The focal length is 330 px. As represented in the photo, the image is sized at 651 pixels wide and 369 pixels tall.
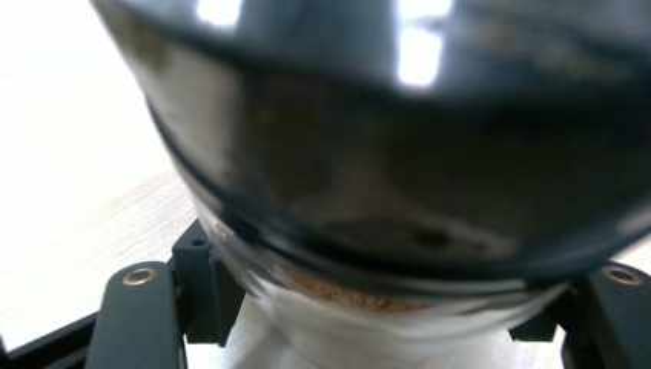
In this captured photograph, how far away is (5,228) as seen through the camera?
12.5 centimetres

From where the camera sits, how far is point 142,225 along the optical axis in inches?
5.19

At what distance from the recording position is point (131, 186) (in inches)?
5.56

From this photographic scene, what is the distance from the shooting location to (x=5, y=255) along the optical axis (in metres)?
0.120

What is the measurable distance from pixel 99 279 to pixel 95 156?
0.059m

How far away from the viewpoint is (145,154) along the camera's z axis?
0.476ft

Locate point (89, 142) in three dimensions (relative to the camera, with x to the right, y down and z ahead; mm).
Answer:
(-108, -20, 152)

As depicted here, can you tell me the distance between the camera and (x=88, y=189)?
139 mm

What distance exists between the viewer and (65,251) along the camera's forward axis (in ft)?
0.405

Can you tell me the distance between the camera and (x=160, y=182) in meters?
0.137

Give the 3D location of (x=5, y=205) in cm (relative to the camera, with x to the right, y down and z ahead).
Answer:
(-12.6, 0.8, 13.0)

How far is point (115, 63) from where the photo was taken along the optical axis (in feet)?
0.593

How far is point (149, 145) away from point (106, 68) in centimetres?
6.7

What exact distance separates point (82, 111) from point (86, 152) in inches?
1.09

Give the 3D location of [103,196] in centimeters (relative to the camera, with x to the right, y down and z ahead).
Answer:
(-9.2, 0.5, 13.8)
